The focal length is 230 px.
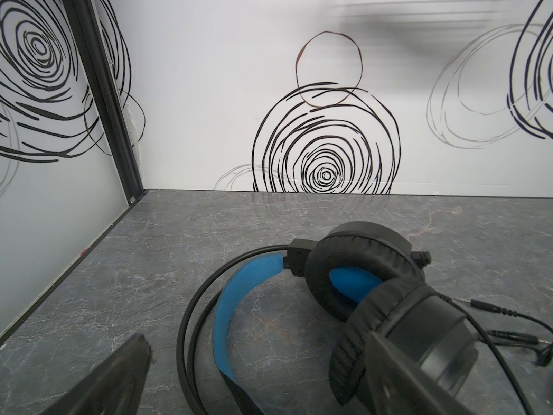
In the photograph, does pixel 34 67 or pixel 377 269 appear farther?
pixel 34 67

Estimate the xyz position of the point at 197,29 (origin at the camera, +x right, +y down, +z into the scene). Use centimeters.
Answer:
(-14.1, -29.6, 40.5)

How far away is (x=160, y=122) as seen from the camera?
47.6 centimetres

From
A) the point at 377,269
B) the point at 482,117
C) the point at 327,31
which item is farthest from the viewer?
the point at 482,117

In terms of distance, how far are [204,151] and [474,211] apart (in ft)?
1.752

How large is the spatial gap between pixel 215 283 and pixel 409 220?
34.0 centimetres

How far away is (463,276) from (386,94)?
0.321m

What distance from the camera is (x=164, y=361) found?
0.204m

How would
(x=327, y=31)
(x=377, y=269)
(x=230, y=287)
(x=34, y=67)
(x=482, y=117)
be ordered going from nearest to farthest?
1. (x=377, y=269)
2. (x=230, y=287)
3. (x=34, y=67)
4. (x=327, y=31)
5. (x=482, y=117)

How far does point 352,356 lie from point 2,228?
1.339 ft

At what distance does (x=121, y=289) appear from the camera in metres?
0.266

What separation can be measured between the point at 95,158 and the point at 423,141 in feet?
2.118

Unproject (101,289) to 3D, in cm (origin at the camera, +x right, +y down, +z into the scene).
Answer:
(-21.4, 9.3, 26.4)

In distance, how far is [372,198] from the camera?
478mm

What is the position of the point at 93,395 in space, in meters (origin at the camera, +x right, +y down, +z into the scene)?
(-0.050, 0.048, 0.058)

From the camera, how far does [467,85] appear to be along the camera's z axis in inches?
18.01

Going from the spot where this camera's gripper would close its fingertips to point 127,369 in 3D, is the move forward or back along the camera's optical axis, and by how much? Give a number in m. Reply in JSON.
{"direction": "back", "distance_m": 0.022}

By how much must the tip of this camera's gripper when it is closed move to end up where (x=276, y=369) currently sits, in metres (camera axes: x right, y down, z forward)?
(0.008, 0.084, 0.113)

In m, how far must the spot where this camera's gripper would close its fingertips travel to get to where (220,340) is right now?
0.136

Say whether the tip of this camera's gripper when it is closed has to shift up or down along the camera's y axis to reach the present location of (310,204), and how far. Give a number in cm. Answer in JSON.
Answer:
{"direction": "up", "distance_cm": 5.6}

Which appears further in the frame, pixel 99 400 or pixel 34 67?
pixel 34 67

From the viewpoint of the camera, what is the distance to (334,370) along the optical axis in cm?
14.4

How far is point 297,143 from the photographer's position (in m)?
0.500

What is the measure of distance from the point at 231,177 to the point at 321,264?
355 mm

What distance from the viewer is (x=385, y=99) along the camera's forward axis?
1.534 ft

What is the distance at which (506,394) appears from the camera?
0.205 meters
